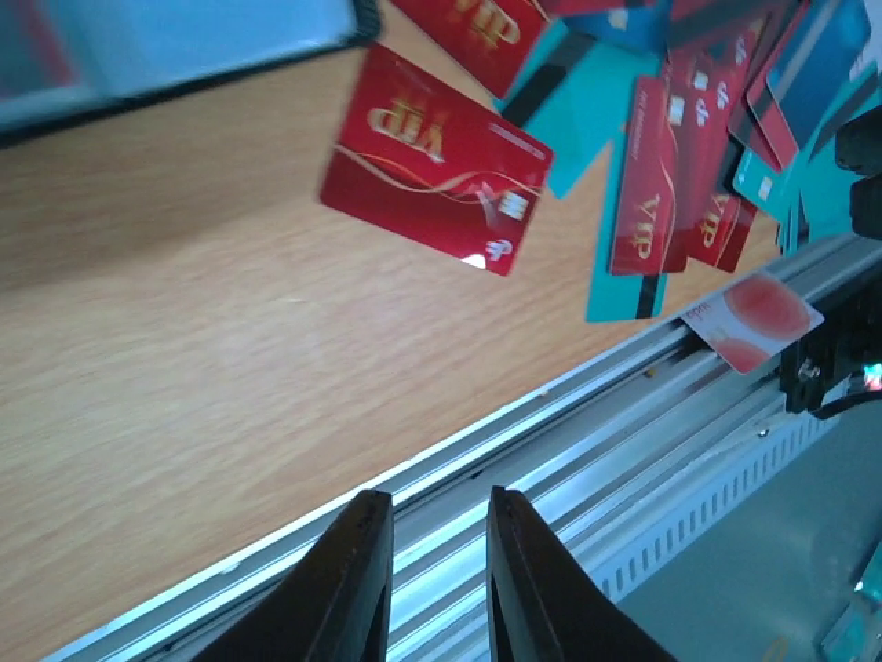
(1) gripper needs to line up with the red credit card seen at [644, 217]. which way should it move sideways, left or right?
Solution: right
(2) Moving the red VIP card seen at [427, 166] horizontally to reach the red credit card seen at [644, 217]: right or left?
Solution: right
